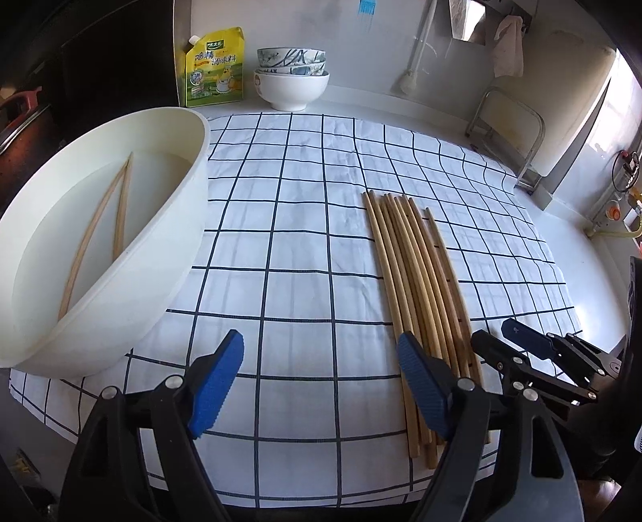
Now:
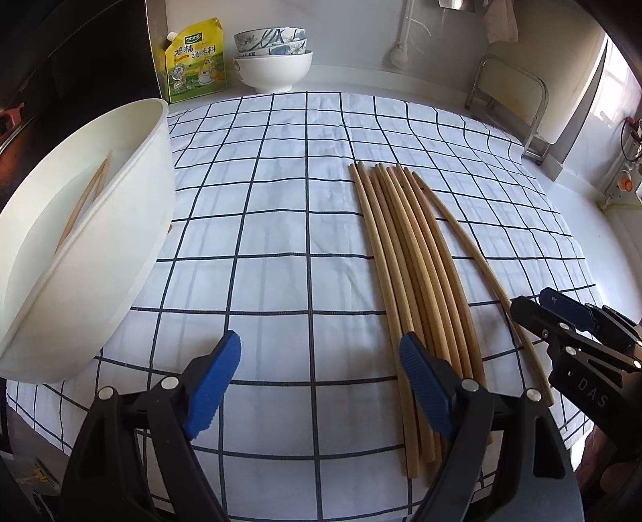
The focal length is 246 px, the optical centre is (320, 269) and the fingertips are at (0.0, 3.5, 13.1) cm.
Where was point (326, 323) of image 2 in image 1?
[345, 330]
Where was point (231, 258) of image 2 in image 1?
[262, 271]
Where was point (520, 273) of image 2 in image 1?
[503, 295]
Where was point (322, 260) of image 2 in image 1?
[341, 278]
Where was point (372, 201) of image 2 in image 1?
[382, 227]
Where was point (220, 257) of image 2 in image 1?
[252, 269]
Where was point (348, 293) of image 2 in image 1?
[363, 307]
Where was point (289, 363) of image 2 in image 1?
[315, 362]
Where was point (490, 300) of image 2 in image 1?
[475, 318]
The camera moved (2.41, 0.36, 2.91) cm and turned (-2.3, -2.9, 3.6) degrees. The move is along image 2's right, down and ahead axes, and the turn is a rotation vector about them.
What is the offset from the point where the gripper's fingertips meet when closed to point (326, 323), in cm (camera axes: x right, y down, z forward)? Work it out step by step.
In image 1: (345, 330)
Lens distortion: small
Corrected for the turn = (345, 330) rotated by (2.3, 2.9, -3.6) degrees = (361, 318)
Shift in x = 361 - 326 = 35 px
Pixels from centre = 361 - 320 = 41 px
Depth = (focal length * move right - pixels from centre * move ahead) / shift = (246 * 2.41 - 41 * 2.91) / 35 = (592.86 - 119.31) / 35 = 473.55 / 35 = 13.5 cm
Right of the camera = (x - centre x) * depth / focal length = (326 - 320) * 13.5 / 246 = 0.3 cm
Down from the camera = (y - centre y) * depth / focal length = (323 - 269) * 13.5 / 246 = 3.0 cm
From the fingertips = (right, down, depth) - fingertips = (0.3, 3.0, 13.5) - (0.0, 3.5, 13.1) = (0.3, -0.5, 0.4) cm
Would closing now pinch that exact spot? maybe
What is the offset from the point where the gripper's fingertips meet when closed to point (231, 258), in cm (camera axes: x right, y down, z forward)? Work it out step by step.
In image 1: (262, 271)
Lens distortion: too large to triangulate
Estimated depth ≈ 15.3 cm
Right of the camera ≈ -5.8 cm
Down from the camera ≈ -0.7 cm
From the fingertips = (right, down, depth) - fingertips = (-5.8, -0.7, 15.3) - (0.0, 3.5, 13.1) = (-5.8, -4.2, 2.2) cm
Would closing now pinch that exact spot? no
